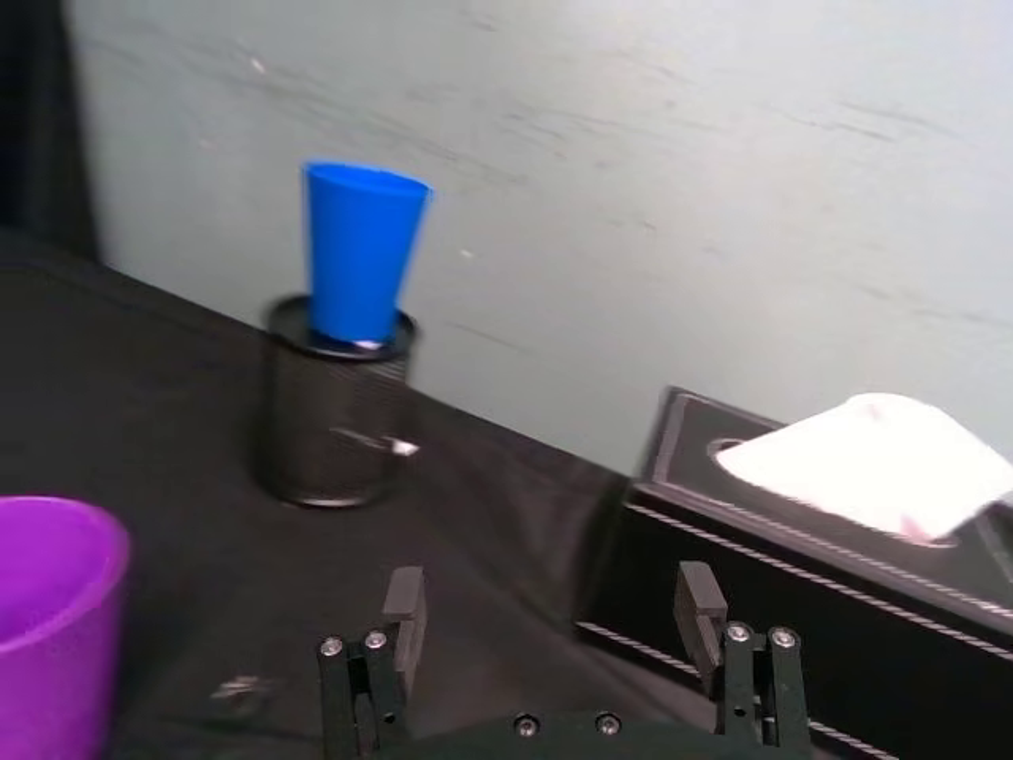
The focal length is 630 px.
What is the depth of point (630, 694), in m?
0.281
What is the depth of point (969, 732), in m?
0.253
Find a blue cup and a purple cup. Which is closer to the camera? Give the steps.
Blue cup: pixel (364, 209), depth: about 29.1 cm
Purple cup: pixel (65, 553), depth: about 20.8 cm
Compare the depths: 20.8 < 29.1
Closer to the camera: purple cup
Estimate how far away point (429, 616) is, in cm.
29.7
